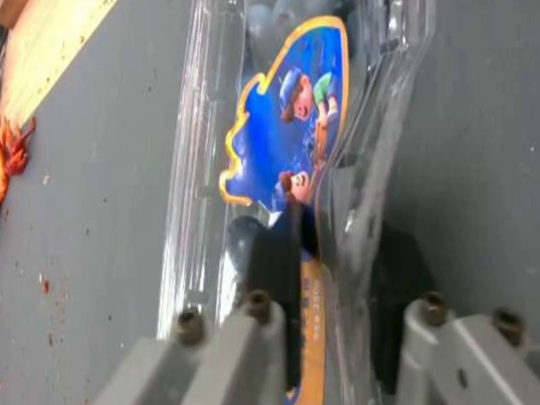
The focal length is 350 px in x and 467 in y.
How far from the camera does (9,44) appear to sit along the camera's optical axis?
544mm

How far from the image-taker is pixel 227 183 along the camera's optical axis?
6.10 inches

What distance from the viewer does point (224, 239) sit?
0.527 feet

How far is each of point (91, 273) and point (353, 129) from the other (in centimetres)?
21.7

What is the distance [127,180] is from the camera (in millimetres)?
250

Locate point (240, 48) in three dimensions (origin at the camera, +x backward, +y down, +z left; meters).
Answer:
(-0.177, -0.057, 0.014)

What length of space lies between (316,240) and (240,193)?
0.135 feet

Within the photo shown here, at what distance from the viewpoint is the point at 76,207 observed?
0.975 ft

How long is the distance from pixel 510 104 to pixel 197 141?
15.4cm

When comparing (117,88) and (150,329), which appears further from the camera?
(117,88)

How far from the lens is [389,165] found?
0.121 metres

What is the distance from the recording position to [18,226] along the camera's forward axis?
38.3 centimetres

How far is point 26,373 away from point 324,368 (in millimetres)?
304

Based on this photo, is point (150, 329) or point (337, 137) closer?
point (337, 137)

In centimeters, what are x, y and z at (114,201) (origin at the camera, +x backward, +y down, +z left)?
(-25.7, 0.0, 10.8)

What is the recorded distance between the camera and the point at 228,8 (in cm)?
19.8

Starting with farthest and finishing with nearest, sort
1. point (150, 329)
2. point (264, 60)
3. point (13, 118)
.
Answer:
point (13, 118) → point (150, 329) → point (264, 60)

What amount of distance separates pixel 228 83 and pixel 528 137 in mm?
136

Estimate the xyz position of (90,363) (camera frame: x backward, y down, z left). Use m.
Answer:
(-0.243, 0.082, 0.120)

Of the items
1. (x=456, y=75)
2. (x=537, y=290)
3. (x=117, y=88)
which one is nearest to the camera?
(x=537, y=290)

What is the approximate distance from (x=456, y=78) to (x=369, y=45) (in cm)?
3.1

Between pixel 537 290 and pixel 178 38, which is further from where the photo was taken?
pixel 178 38

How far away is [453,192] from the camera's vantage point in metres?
0.108
